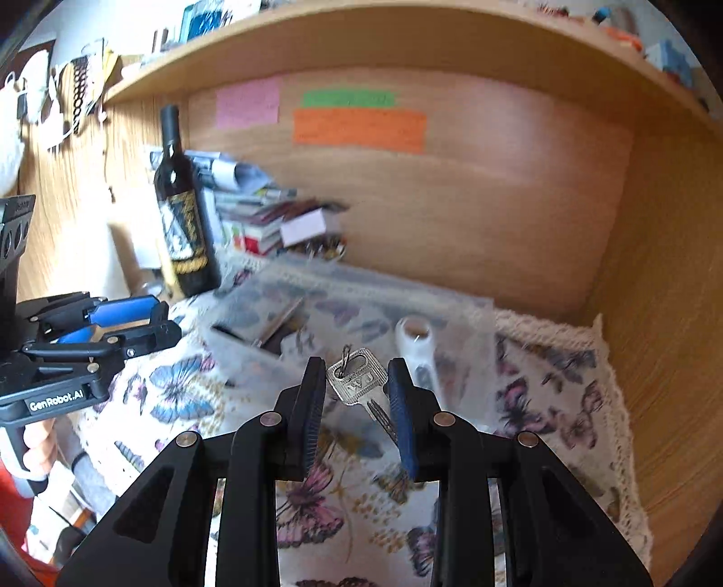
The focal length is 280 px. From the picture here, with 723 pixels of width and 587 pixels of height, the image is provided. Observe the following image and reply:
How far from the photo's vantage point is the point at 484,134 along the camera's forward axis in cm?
29.3

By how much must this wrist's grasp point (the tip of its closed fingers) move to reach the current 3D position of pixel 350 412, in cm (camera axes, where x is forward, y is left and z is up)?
(11.0, 0.5, -6.6)

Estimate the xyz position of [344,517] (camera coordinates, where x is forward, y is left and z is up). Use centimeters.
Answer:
(15.9, 0.8, -16.1)

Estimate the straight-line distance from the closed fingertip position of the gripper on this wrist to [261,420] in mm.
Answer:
62

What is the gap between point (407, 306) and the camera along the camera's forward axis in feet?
1.217

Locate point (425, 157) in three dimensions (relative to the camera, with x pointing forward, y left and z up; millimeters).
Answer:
(342, -98, 196)

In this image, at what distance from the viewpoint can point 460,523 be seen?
0.134 ft

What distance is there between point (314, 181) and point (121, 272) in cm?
35.5

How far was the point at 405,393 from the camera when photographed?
0.299 ft

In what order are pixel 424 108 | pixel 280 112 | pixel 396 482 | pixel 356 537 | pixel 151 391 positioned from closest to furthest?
pixel 356 537, pixel 396 482, pixel 151 391, pixel 424 108, pixel 280 112

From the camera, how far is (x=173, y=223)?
30.7cm

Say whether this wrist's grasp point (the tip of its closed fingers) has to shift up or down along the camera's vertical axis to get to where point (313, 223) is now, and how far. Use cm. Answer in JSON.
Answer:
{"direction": "up", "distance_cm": 14.3}

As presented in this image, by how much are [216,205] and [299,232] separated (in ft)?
0.427

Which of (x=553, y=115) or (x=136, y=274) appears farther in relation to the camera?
(x=136, y=274)

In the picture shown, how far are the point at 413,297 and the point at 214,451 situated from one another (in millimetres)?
335

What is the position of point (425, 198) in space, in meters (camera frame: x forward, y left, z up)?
(0.375, -0.102, 0.145)

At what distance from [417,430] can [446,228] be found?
0.362 metres

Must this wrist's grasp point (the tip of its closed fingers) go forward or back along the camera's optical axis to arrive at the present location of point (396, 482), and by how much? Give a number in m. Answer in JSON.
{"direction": "forward", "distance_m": 0.055}

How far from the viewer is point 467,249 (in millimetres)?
391

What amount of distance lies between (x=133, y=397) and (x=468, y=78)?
551mm

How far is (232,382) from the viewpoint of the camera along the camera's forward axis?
25.5 cm

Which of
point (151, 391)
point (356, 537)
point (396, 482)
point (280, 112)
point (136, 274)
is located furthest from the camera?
point (136, 274)

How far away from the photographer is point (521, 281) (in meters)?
0.379

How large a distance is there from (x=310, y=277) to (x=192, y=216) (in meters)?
0.189

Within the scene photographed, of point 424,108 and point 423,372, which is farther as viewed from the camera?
point 424,108

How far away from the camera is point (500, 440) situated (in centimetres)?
6.7

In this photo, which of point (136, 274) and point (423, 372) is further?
point (136, 274)
